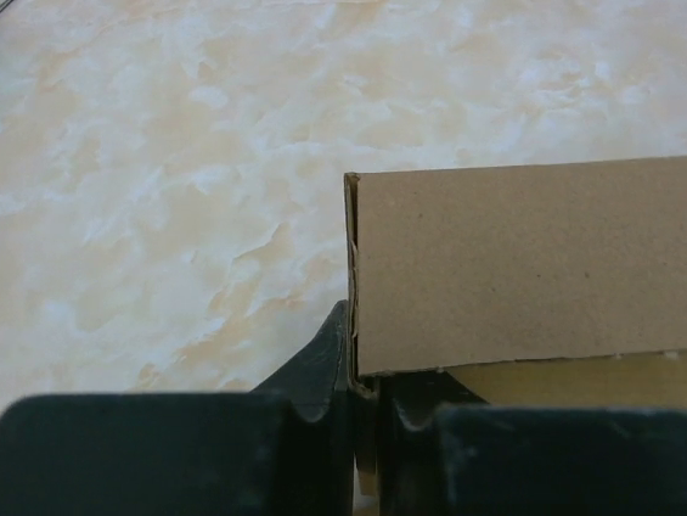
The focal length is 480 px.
farther of point (147, 364) and point (165, 78): point (165, 78)
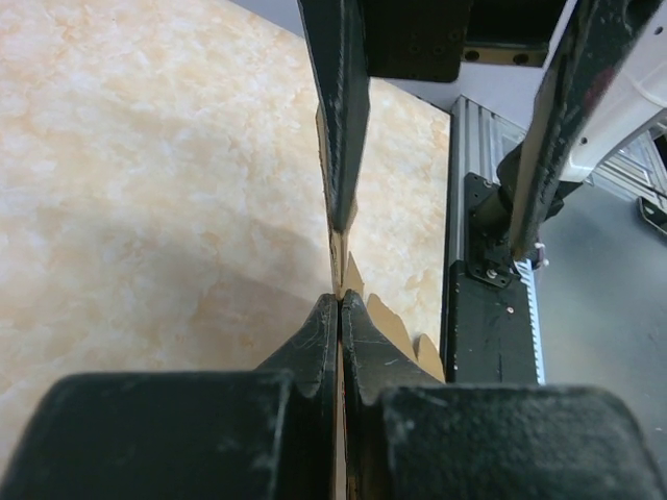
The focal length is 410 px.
farther of point (156, 39) and point (89, 100): point (156, 39)
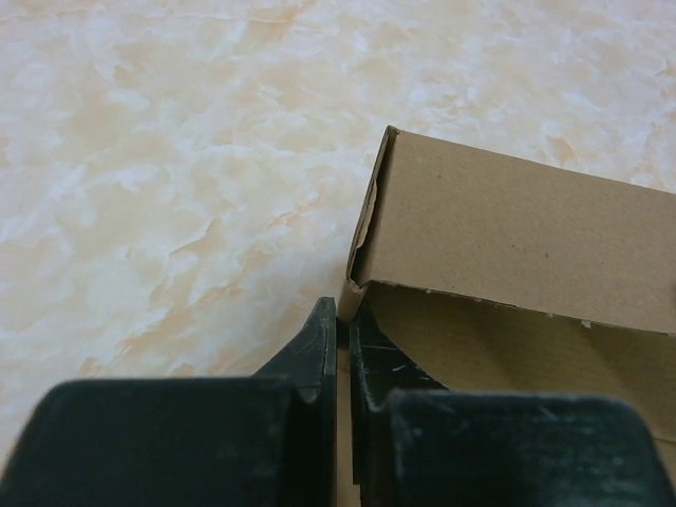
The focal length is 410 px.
farther of point (433, 171) and point (165, 276): point (165, 276)
